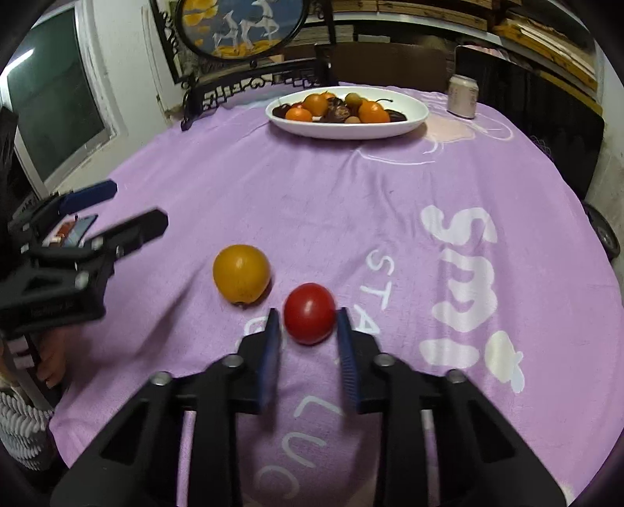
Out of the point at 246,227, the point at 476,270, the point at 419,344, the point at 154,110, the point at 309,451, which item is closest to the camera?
the point at 309,451

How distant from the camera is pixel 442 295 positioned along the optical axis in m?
0.13

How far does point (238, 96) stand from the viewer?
1.617 feet

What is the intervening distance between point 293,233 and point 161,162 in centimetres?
32.5

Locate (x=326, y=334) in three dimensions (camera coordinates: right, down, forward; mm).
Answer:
(9, 41, 120)

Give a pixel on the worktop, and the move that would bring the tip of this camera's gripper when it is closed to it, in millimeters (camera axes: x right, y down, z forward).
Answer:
(390,187), offset (75, -100, 82)

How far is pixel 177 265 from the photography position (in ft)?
0.58

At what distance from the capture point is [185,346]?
13.1cm

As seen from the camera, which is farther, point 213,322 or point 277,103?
point 277,103

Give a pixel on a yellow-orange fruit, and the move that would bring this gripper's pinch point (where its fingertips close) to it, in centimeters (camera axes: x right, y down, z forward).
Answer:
(241, 273), offset (-4.0, -2.6, 0.3)

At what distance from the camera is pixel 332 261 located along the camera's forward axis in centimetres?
16.4

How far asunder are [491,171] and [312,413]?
1.005 ft

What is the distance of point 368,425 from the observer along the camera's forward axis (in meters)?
0.09

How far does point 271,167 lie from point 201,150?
159 millimetres

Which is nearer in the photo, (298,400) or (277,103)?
(298,400)

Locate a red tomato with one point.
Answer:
(309, 313)

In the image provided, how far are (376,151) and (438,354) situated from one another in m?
0.23

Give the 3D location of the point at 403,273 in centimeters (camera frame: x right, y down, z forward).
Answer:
(6.3, 1.2, 15.0)

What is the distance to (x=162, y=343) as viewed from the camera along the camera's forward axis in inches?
5.19

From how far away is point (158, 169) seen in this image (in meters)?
0.32

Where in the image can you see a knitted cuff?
[19, 421]
